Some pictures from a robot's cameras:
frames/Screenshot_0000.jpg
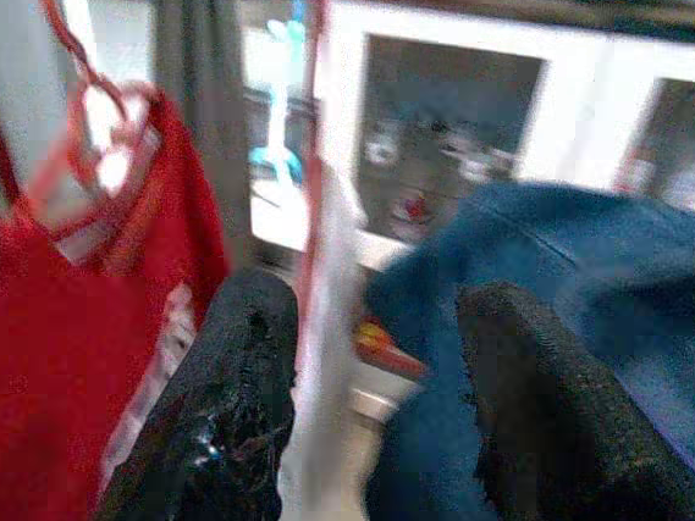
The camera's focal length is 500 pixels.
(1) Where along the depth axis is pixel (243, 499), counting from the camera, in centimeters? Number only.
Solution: 6.2
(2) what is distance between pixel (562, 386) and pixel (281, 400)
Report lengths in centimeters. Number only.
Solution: 4.0
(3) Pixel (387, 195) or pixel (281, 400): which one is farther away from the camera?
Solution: pixel (387, 195)
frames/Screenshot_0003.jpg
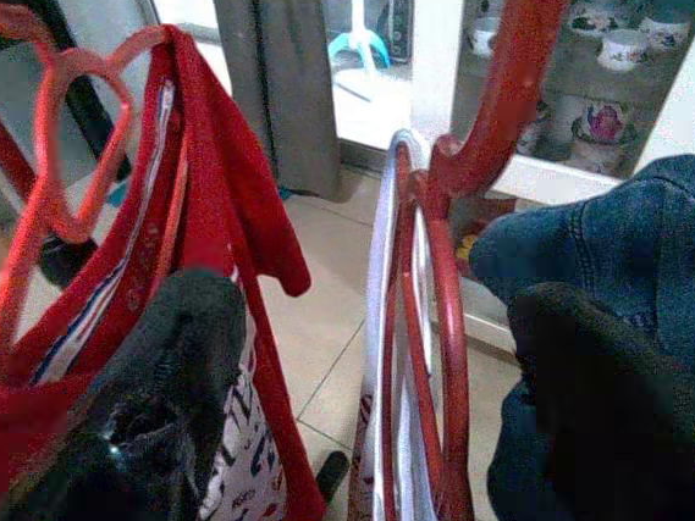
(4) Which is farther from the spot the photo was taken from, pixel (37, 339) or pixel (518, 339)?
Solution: pixel (37, 339)
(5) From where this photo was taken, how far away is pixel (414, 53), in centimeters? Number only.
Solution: 61.7
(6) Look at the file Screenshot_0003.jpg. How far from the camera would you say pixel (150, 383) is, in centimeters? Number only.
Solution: 6.6
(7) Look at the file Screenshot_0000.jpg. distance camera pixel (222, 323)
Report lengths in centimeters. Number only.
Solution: 7.6
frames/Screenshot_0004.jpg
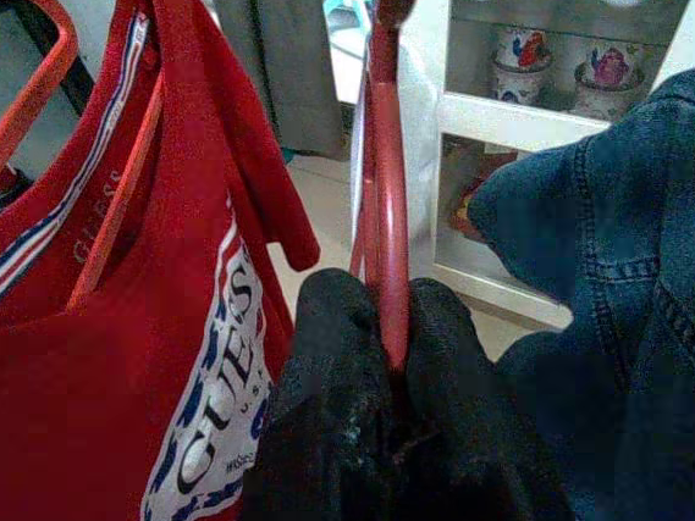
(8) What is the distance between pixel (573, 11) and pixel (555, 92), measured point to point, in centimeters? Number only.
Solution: 16.2
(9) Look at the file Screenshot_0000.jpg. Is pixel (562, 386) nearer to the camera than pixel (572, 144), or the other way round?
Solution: pixel (562, 386)
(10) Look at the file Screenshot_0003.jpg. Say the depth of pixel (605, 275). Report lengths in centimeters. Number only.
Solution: 15.8
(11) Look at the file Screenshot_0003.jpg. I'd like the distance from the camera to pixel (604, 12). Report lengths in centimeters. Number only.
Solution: 60.5
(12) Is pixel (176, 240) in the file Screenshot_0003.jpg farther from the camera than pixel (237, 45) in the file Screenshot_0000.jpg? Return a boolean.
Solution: False
